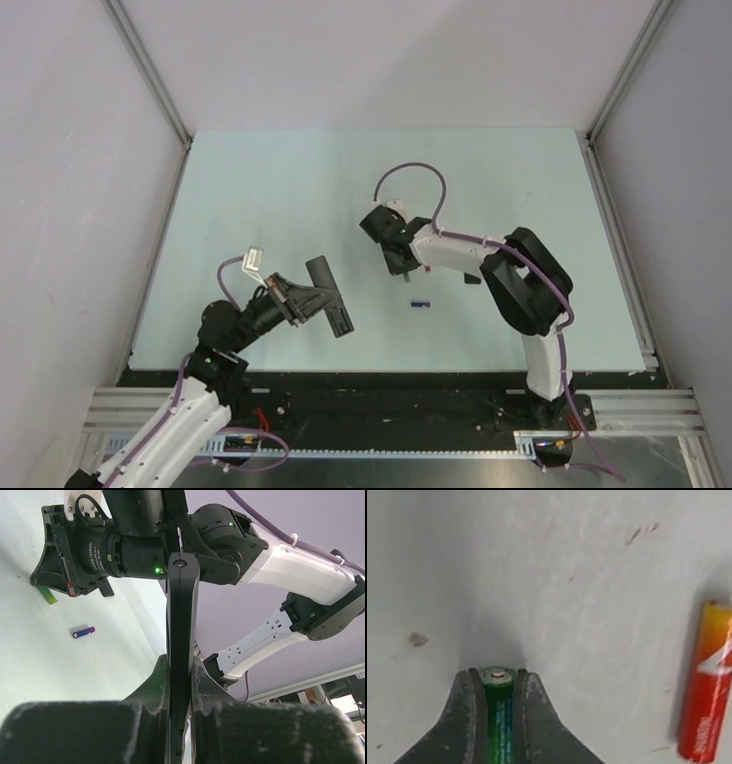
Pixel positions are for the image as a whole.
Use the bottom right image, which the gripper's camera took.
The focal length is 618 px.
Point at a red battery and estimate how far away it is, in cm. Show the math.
Position in the image: (709, 682)
Edge pixels: (687, 677), (731, 686)
Apparent span = √((731 − 687)² + (686 − 677)²) = 45 px
Actual span ≈ 1.1 cm
Distance = focal length × actual span ÷ apparent span = 618 × 1.1 ÷ 45 = 15.1 cm
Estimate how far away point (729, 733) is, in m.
0.170
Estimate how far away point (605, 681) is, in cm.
15.8
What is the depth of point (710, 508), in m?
0.146
